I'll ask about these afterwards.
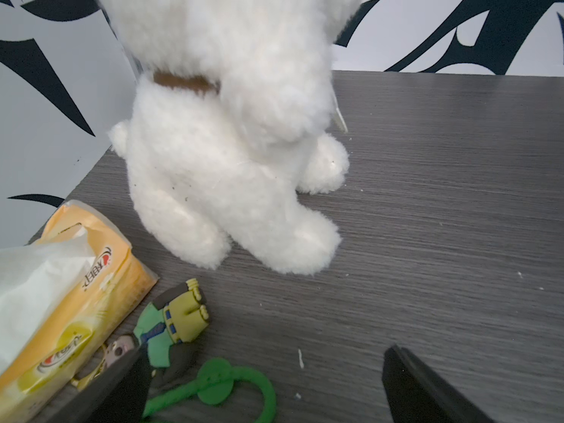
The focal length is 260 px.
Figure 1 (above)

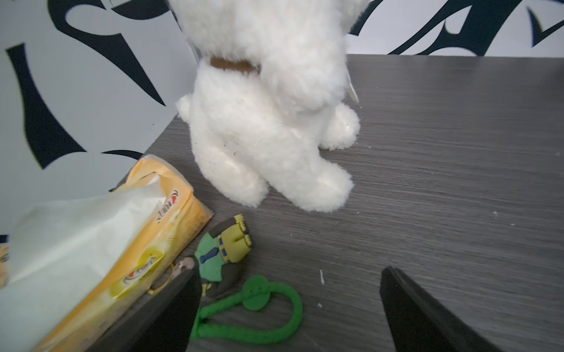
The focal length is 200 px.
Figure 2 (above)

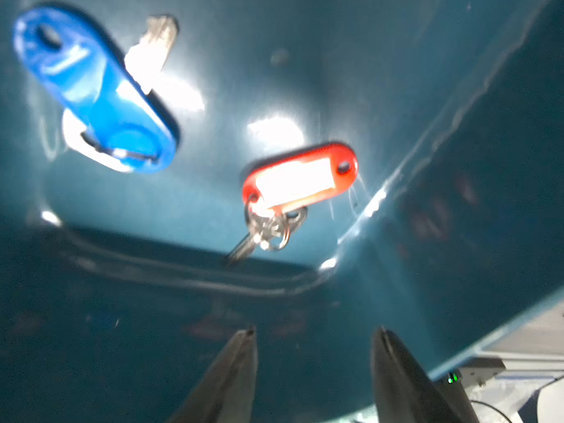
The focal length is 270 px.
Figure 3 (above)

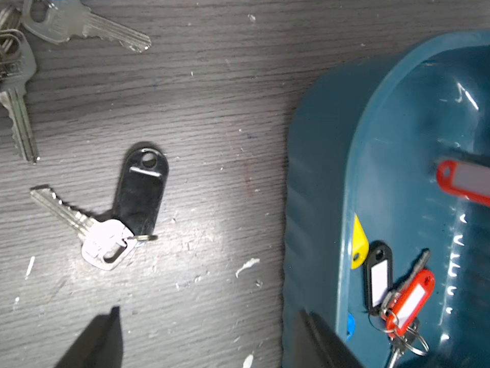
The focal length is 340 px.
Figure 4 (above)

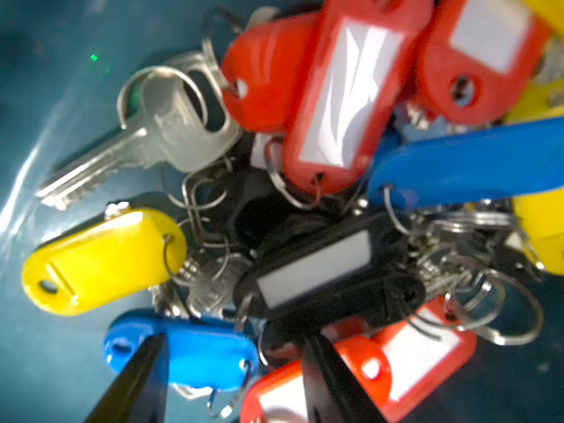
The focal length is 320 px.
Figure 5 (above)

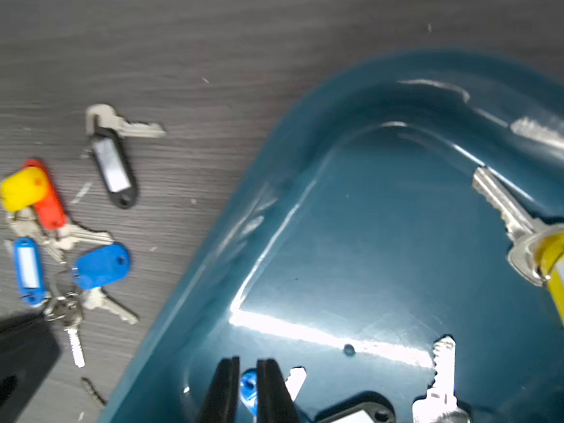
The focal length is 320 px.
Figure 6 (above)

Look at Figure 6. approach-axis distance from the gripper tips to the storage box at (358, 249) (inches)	2.7
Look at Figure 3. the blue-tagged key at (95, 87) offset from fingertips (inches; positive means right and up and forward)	[-2.4, 3.1, 0.8]
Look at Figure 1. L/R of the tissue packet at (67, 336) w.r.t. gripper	left
